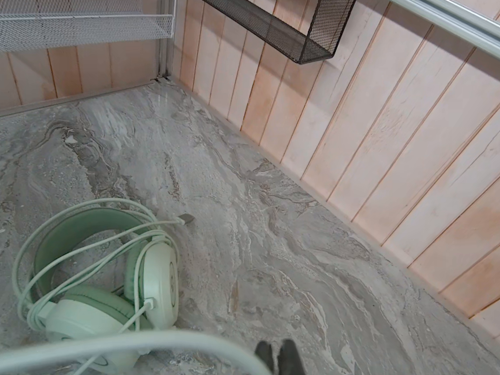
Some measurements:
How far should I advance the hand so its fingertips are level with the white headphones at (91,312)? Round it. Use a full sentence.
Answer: Projected onto the approach axis, the distance from the fingertips to the white headphones at (91,312) comes to 14 cm.
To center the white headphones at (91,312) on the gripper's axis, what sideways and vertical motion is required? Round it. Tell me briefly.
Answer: Move 17 cm left and 14 cm down.
